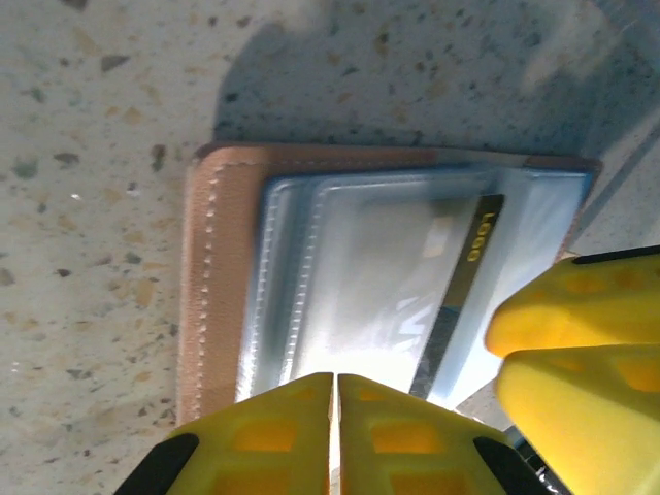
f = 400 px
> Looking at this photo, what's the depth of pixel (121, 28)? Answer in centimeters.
5.2
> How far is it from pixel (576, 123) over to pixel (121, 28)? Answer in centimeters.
14.5
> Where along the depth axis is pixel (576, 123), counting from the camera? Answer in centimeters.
14.0
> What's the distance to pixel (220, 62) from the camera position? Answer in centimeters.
6.2
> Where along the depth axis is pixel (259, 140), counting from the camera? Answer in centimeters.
7.1
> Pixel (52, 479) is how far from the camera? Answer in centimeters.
7.8
